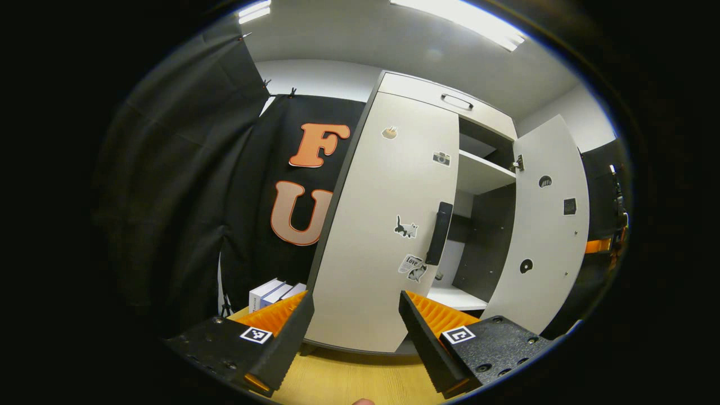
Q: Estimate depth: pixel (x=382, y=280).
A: Pixel (x=382, y=280) lies at roughly 358 mm from the camera.
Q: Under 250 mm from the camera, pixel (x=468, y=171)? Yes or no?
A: no
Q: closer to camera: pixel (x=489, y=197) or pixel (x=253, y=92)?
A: Checking pixel (x=489, y=197) against pixel (x=253, y=92), the one with less depth is pixel (x=489, y=197).
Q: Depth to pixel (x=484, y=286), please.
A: The range from the camera to pixel (x=484, y=286) is 424 mm.
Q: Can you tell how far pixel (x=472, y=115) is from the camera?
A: In camera coordinates, pixel (x=472, y=115) has a depth of 429 mm.
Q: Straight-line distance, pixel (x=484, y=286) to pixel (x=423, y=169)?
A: A straight line from pixel (x=484, y=286) to pixel (x=423, y=169) would be 473 mm long.
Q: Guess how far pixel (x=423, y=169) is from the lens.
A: From the look of it, pixel (x=423, y=169) is 398 mm from the camera.
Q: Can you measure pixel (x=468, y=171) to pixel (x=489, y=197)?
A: In the real scene, pixel (x=468, y=171) and pixel (x=489, y=197) are separated by 179 mm, point to point.
